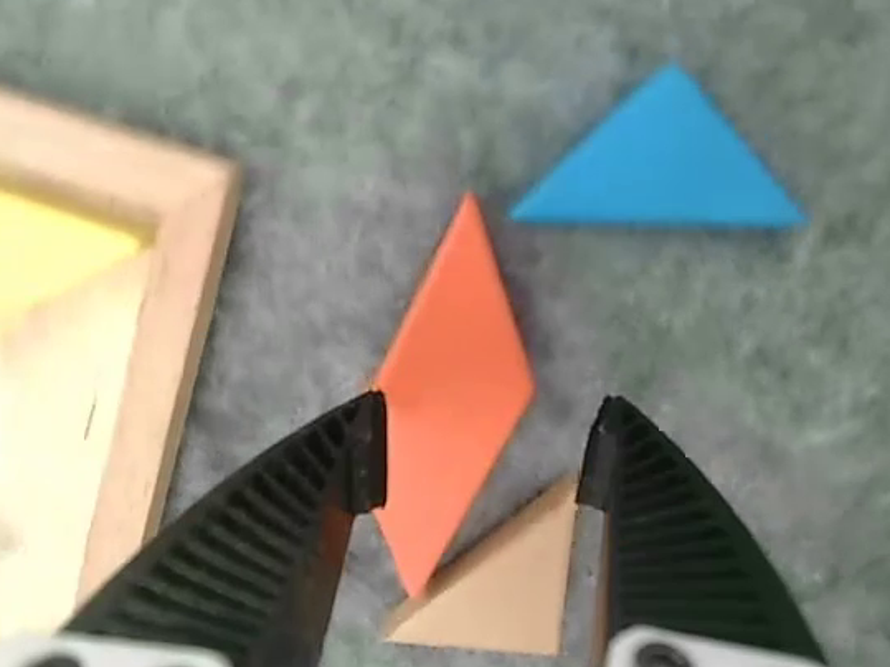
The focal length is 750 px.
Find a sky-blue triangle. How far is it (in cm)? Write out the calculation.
Position in the image: (656, 164)
Opposite edges: (656, 227), (660, 68)
Size in pixels = sqrt((660 - 656)**2 + (227 - 68)**2) = 159 px
True size ~ 2.5 cm
Depth = focal length * true size / size in pixels = 750 * 2.5 / 159 = 11.8 cm
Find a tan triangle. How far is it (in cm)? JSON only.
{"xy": [512, 590], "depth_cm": 14.3}
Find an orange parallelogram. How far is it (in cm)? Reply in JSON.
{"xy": [456, 382], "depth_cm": 13.3}
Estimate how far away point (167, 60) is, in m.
0.126
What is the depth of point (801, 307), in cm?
13.3
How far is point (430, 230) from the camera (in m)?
0.132
